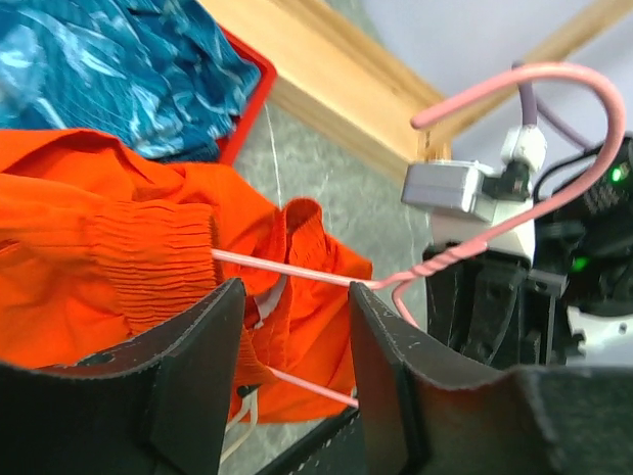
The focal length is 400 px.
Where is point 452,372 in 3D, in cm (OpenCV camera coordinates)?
(2.4, 2.3, 6.9)

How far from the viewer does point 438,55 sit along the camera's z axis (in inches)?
31.73

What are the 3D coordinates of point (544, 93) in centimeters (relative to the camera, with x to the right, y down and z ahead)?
(39.6, -25.1, 69.5)

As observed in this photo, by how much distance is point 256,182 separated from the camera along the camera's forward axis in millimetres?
495

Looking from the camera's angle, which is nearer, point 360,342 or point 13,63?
point 360,342

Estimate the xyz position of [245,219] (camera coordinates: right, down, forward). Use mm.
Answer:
(-69, -18, 393)

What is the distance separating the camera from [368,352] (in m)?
0.100

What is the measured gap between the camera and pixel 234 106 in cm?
48.5

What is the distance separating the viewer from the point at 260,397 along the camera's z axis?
0.349m

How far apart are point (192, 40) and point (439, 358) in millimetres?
464

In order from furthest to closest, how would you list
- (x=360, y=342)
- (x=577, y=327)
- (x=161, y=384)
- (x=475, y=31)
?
(x=475, y=31)
(x=577, y=327)
(x=360, y=342)
(x=161, y=384)

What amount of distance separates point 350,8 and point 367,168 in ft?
1.331

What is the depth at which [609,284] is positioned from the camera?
0.954 feet

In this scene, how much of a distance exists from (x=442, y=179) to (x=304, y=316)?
21.2cm

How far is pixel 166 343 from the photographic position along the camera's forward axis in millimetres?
85

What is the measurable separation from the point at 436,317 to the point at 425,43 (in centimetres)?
74.0

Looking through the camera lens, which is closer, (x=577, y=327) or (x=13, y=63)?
(x=13, y=63)

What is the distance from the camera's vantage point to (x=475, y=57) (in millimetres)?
759

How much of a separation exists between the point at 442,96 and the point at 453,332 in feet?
2.067

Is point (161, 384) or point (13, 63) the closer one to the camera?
point (161, 384)

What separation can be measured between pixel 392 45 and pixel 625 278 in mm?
736

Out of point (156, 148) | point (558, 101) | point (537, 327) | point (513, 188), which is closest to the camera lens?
point (513, 188)

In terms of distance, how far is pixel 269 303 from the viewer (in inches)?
13.56
